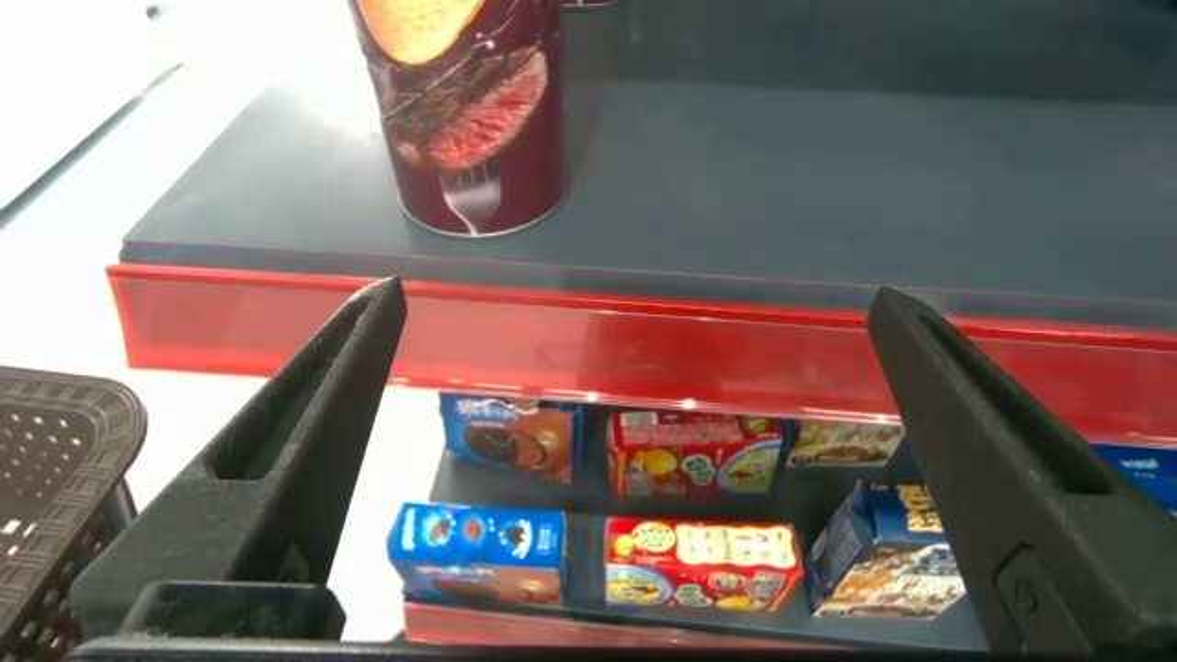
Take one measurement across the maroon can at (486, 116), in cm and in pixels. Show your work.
Physical size ≈ 6.1 cm
Edges: (381, 118), (561, 115)
Size in pixels = √((561 - 381)² + (118 - 115)²) = 180 px
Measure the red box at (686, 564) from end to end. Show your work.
Physical size ≈ 15.5 cm
Edges: (608, 562), (801, 568)
Size in pixels = √((801 - 608)² + (568 - 562)²) = 193 px
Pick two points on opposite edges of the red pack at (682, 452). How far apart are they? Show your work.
Physical size ≈ 15.9 cm
Edges: (609, 452), (778, 452)
Size in pixels = 778 - 609 = 169 px
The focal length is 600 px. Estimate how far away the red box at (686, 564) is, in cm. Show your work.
Depth = focal length × physical size / size in pixels = 600 × 15.5 / 193 = 48.2 cm
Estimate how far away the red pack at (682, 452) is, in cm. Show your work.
Depth = focal length × physical size / size in pixels = 600 × 15.9 / 169 = 56.4 cm
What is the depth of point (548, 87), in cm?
19.9
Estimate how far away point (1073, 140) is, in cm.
26.6
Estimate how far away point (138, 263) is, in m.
0.227
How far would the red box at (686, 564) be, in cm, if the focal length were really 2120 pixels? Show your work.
Depth = focal length × physical size / size in pixels = 2120 × 15.5 / 193 = 170.3 cm
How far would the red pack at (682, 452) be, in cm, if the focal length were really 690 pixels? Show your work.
Depth = focal length × physical size / size in pixels = 690 × 15.9 / 169 = 64.9 cm
